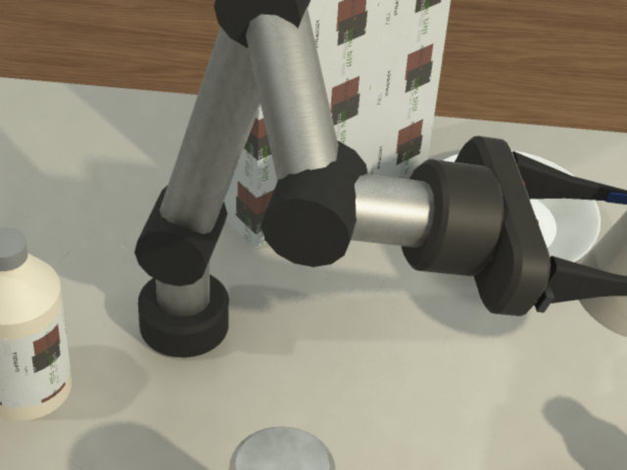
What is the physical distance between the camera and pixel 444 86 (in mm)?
2723

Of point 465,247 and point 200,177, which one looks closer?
point 465,247

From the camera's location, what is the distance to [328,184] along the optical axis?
78.0 cm

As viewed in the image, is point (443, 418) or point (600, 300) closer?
point (600, 300)

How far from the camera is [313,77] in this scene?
79.9 cm

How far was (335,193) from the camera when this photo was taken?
778 millimetres

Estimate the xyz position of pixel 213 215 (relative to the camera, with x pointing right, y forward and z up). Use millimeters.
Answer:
(-72, 949, 14)

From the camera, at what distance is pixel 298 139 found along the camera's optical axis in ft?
2.591

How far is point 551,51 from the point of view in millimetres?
2835

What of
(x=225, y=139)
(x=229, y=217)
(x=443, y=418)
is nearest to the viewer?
(x=225, y=139)

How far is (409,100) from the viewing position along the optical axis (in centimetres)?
114.1

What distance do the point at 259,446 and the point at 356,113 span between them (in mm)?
373

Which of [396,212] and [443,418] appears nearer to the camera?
[396,212]

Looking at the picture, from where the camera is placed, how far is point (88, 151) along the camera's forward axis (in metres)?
1.207

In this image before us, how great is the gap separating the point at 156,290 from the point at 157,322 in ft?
0.111

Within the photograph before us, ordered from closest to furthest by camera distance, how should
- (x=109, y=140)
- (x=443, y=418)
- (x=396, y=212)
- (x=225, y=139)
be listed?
1. (x=396, y=212)
2. (x=225, y=139)
3. (x=443, y=418)
4. (x=109, y=140)

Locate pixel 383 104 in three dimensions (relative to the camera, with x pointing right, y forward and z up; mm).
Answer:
(60, 1120, 111)

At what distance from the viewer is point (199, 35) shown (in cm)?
281.2

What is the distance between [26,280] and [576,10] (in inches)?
88.94

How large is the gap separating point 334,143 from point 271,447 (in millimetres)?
194

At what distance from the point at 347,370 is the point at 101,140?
0.351 metres

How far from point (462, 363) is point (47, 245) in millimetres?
364

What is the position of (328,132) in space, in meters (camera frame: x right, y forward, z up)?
(0.009, 0.797, 0.062)
